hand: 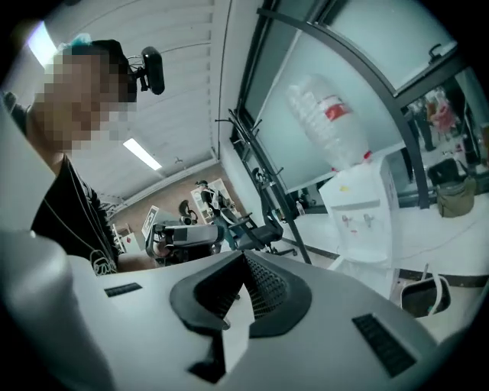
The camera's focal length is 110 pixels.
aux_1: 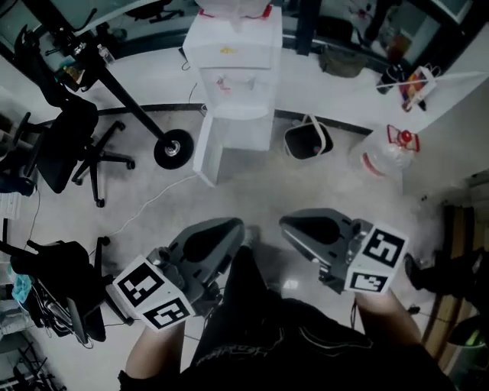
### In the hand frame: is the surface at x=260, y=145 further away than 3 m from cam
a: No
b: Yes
a

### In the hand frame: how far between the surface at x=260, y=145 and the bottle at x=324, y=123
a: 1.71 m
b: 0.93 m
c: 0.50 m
a

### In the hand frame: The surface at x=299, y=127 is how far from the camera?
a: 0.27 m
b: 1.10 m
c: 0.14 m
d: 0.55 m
b

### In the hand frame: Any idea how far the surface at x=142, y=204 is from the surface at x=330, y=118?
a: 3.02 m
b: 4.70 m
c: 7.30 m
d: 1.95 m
b

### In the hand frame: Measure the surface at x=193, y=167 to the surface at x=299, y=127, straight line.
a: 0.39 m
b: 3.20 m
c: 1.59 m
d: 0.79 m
b

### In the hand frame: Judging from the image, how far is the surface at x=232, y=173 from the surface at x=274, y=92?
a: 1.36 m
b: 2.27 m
b

